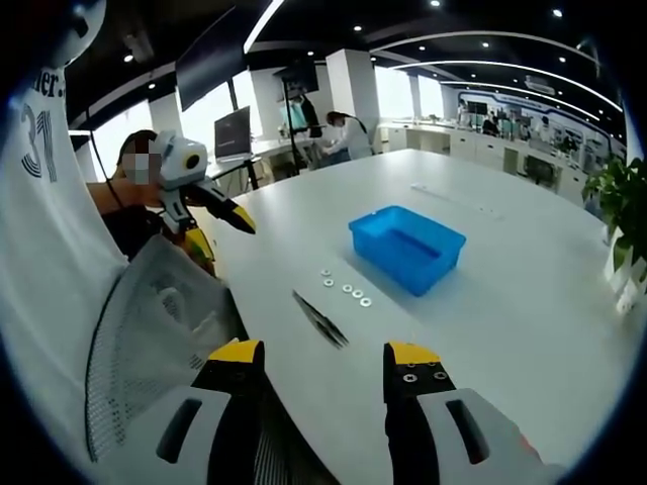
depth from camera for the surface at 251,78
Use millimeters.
3152 millimeters

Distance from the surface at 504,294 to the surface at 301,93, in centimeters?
211.1 centimeters

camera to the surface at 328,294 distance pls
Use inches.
12.1 inches

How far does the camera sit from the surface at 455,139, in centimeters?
207.5 centimeters

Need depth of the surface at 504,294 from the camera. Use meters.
0.235 meters

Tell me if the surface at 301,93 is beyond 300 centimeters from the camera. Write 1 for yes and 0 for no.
0

